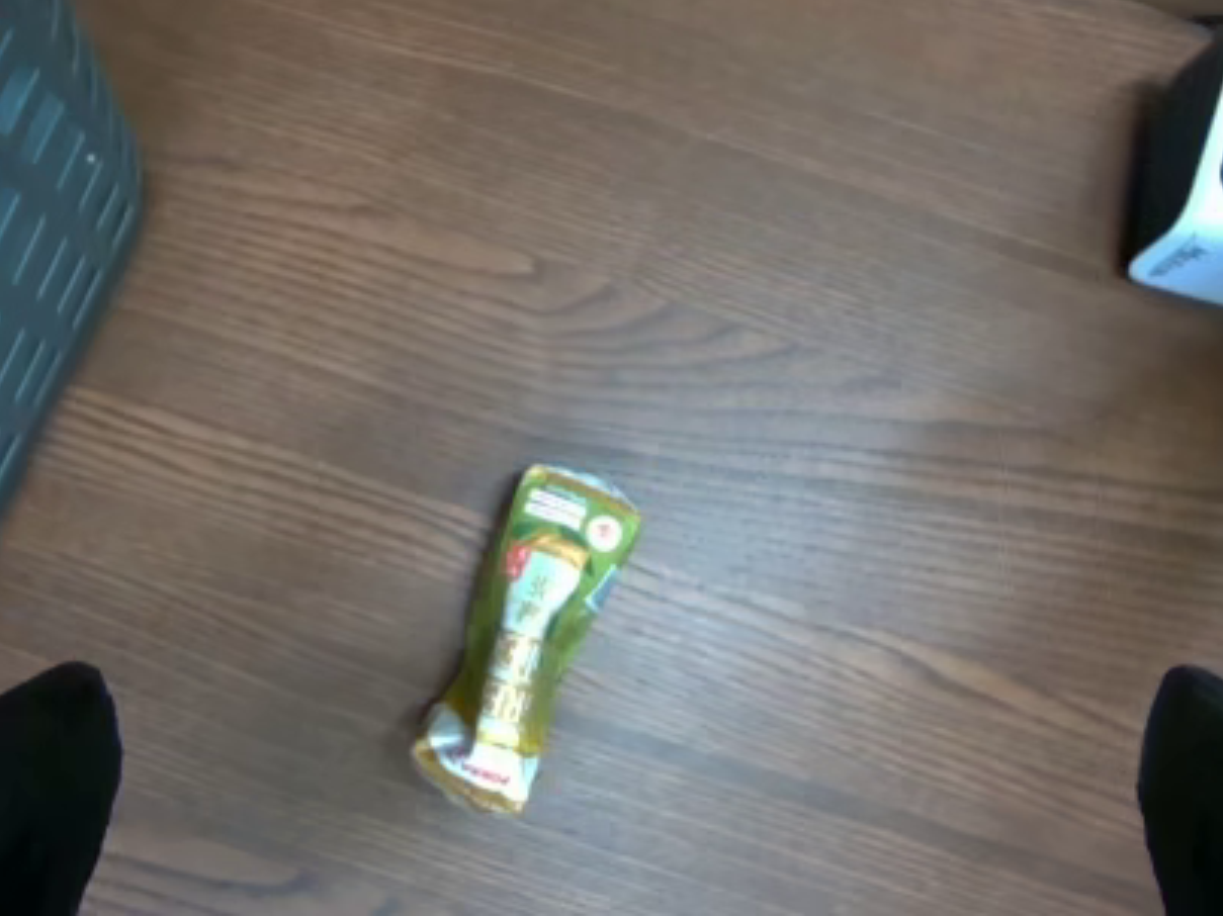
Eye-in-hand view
Q: What would you say the width of the green packet is (inches)? Tell me briefly.
A: roughly 1.8 inches
Q: What is the true length of the green packet, not its size in pixels (inches)? Tell me briefly.
A: 5.3 inches or so.
Q: Depth reading at the green packet (inches)? Answer in a sentence.
A: The green packet sits about 15.6 inches away.
